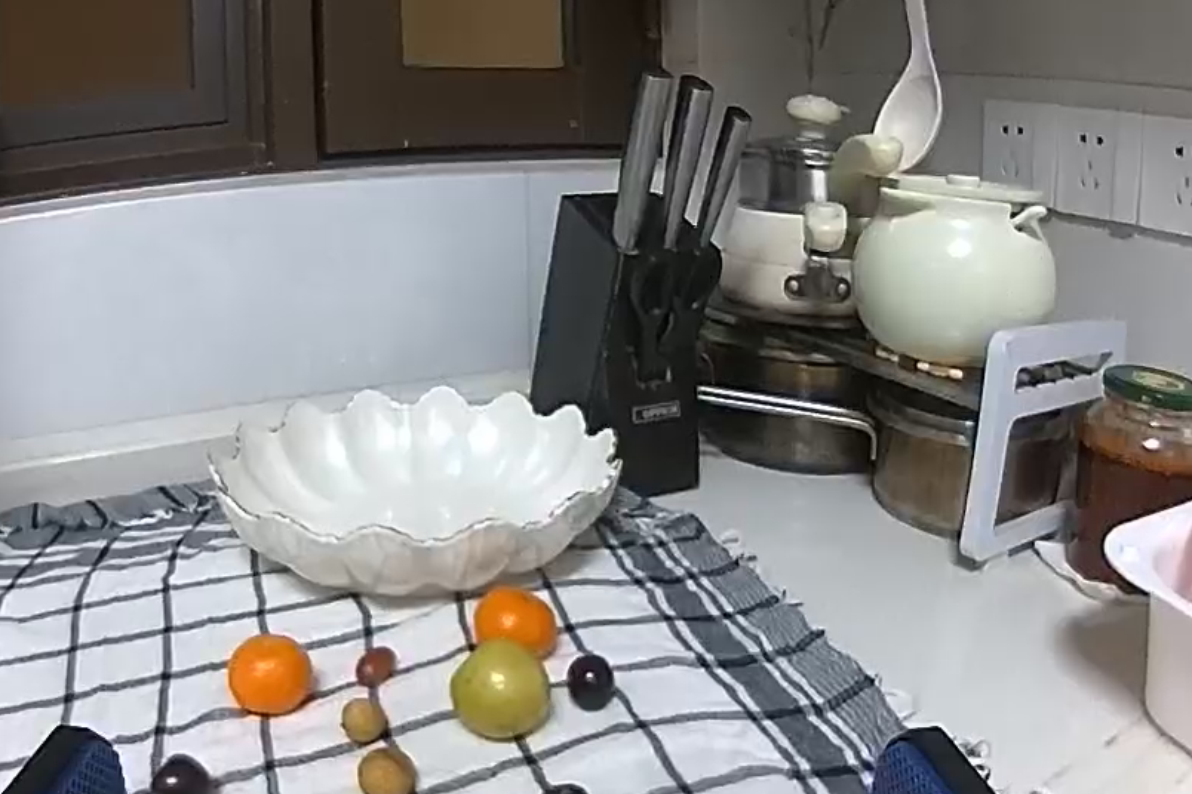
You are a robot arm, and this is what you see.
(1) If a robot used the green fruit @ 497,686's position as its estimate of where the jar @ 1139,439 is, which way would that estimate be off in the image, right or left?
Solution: Left.
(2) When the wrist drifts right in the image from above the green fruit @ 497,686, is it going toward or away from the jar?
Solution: Toward.
